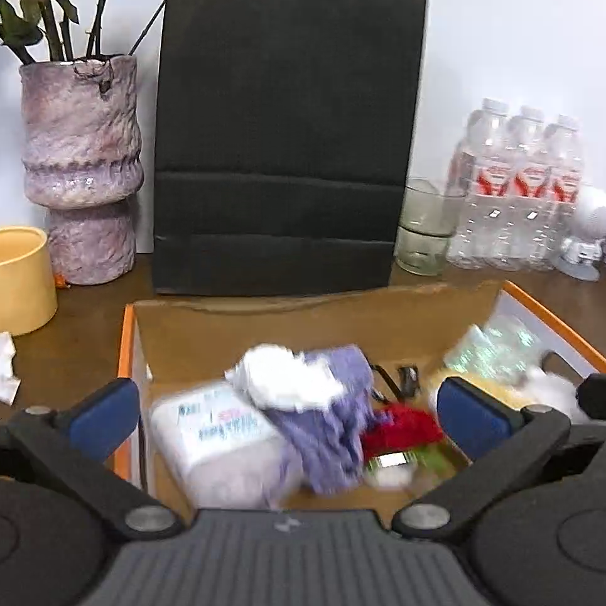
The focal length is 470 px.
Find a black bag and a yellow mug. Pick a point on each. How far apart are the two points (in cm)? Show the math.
Black bag: pixel (289, 135), depth ≈ 44.4 cm
Yellow mug: pixel (3, 282), depth ≈ 36.4 cm
Offset across the image ≈ 29.1 cm
Depth offset = 44.4 - 36.4 = 8.0 cm
Total distance = √(offset across the image² + depth offset²) = √(29.1² + 8.0²) = 30.2 cm
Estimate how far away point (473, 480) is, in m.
0.07
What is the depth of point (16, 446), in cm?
7.8
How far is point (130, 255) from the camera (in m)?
0.52
